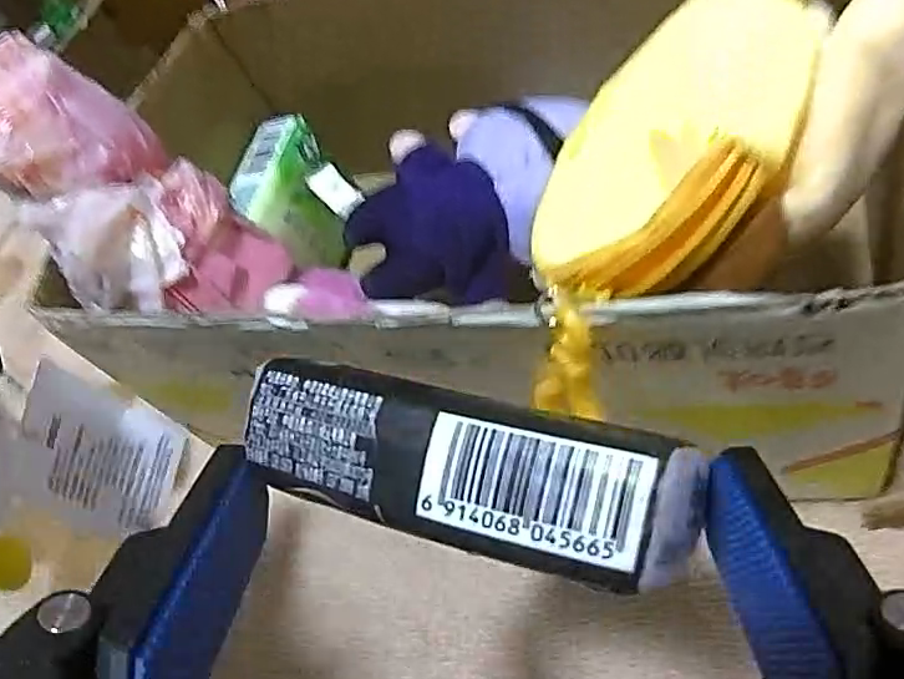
Which way should the gripper drift, left or right, to bump into the green pack near (277, 178)?
left
Counting pixel columns from the left edge, does the yellow plush pouch come before the middle column?
no
Suppose a calibration error shifted a marker from the yellow plush pouch to the green pack near (277, 178). In which direction is the shift, left or right?
left
Would the green pack near (277, 178) need a longer hook than the black barcoded tissue pack near (476, 472) to pull it in to the camera?
yes
With scissors working up from the picture's bottom, which of the green pack near (277, 178) or the black barcoded tissue pack near (476, 472) do they reach first?
the black barcoded tissue pack
Were the two exactly the same model, which would appear tinier in this gripper's view, the yellow plush pouch or the purple doll?
the purple doll
